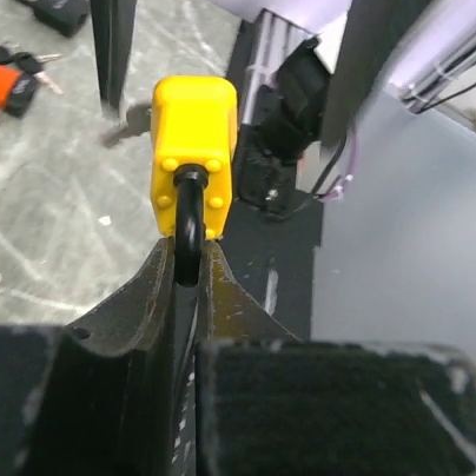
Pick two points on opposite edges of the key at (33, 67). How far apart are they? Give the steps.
True size: about 5.8 cm
Endpoints: (19, 53), (59, 93)
Apparent size = sqrt((59 - 19)^2 + (93 - 53)^2) = 57 px
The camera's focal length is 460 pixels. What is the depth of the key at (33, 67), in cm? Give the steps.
Distance from the camera = focal length * true size / apparent size = 460 * 5.8 / 57 = 46.8 cm
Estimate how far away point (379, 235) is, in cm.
58.2
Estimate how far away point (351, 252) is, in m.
0.542
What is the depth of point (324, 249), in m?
0.526
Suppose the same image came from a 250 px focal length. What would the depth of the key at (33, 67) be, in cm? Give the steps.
Distance from the camera = focal length * true size / apparent size = 250 * 5.8 / 57 = 25.4 cm
